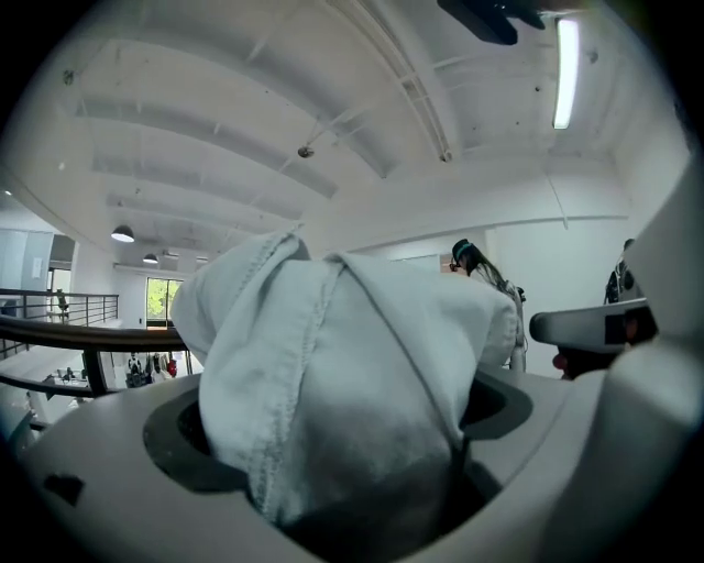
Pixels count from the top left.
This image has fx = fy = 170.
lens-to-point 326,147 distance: 245 cm
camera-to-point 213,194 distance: 311 cm
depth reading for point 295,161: 275 cm
